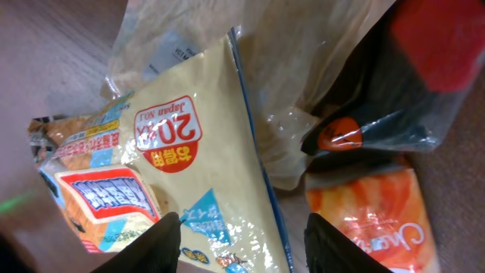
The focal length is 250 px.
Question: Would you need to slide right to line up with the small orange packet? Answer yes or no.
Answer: Yes.

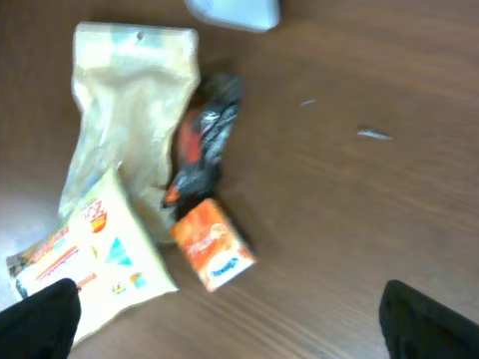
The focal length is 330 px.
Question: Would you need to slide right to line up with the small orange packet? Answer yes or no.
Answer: No.

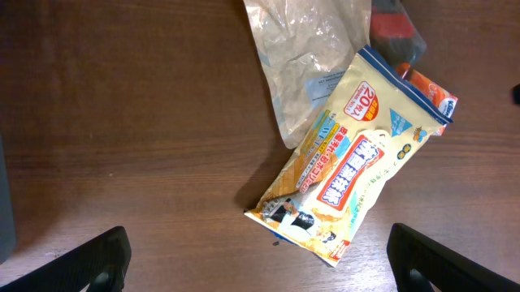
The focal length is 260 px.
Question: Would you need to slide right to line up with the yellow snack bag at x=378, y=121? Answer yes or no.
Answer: Yes.

